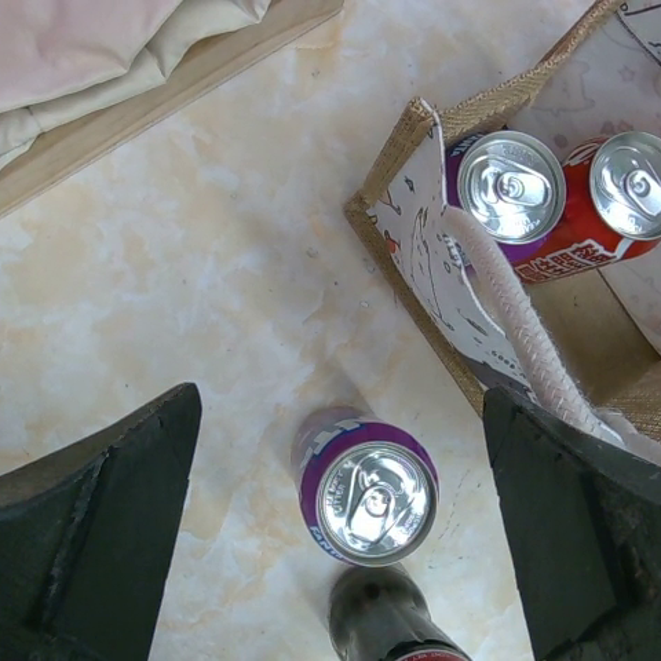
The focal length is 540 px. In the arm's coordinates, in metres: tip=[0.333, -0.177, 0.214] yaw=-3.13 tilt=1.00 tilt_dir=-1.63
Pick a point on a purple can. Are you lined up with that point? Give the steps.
Purple can: pixel (504, 178)
Where the gripper would land if lowered straight down: (312, 398)
Offset right in the picture ≈ 0.084 m
Offset up in the picture ≈ 0.101 m
Picture right, in the arm's axes = (cos(yaw), sin(yaw)) = (cos(-3.13), sin(-3.13)) = (-1.000, -0.012)
Picture up, in the arm's axes = (-sin(yaw), cos(yaw)) = (0.012, -1.000)
Move = offset right × picture right + offset up × picture up = 0.084 × (-1.000, -0.012) + 0.101 × (0.012, -1.000) = (-0.083, -0.102) m
Goal = tip + move = (0.333, -0.177) + (-0.083, -0.102) = (0.250, -0.279) m
Length of the move = √((-0.083)² + (-0.102)²) = 0.132 m
Lined up (within 0.02 m)? 0.132 ≥ 0.02, so no
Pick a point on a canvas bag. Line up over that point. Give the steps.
Canvas bag: pixel (401, 216)
Where the gripper would land if lowered straight down: (312, 398)
Offset right in the picture ≈ 0.039 m
Offset up in the picture ≈ 0.088 m
Picture right, in the arm's axes = (cos(yaw), sin(yaw)) = (cos(-3.13), sin(-3.13)) = (-1.000, -0.012)
Picture up, in the arm's axes = (-sin(yaw), cos(yaw)) = (0.012, -1.000)
Move = offset right × picture right + offset up × picture up = 0.039 × (-1.000, -0.012) + 0.088 × (0.012, -1.000) = (-0.038, -0.088) m
Goal = tip + move = (0.333, -0.177) + (-0.038, -0.088) = (0.295, -0.265) m
Length of the move = √((-0.038)² + (-0.088)²) = 0.096 m
Lined up already (within 0.02 m)? 0.096 ≥ 0.02, so no
